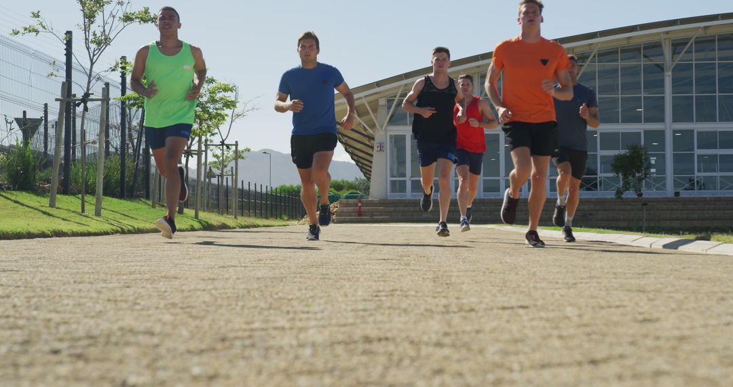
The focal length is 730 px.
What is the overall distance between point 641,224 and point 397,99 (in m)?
11.9

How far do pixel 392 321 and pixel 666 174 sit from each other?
31559mm

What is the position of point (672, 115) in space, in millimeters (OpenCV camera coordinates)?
(13305, -3404, 31734)

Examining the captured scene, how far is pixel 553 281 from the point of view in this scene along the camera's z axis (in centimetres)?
317

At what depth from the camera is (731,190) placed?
30.3 m

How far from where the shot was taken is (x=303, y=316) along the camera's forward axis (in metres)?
2.15

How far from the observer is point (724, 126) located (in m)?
31.2

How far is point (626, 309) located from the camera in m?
2.30

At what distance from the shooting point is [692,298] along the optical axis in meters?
2.56

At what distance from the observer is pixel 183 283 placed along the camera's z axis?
2.99 metres

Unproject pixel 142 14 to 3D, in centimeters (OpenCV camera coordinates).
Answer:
(-550, -438, 1791)

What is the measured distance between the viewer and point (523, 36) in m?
6.51

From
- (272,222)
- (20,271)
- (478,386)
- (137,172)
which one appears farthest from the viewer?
(272,222)

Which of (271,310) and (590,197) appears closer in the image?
(271,310)

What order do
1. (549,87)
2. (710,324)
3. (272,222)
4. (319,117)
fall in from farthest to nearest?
(272,222), (319,117), (549,87), (710,324)

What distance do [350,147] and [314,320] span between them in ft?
164

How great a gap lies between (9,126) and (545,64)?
12.6 m

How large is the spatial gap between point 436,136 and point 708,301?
6173 mm

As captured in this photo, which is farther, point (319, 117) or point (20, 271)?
point (319, 117)

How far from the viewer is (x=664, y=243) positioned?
709 centimetres

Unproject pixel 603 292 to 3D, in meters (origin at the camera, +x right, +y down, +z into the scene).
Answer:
(0.89, 0.37, 2.74)

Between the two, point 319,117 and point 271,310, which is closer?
point 271,310

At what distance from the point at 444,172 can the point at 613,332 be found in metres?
6.67
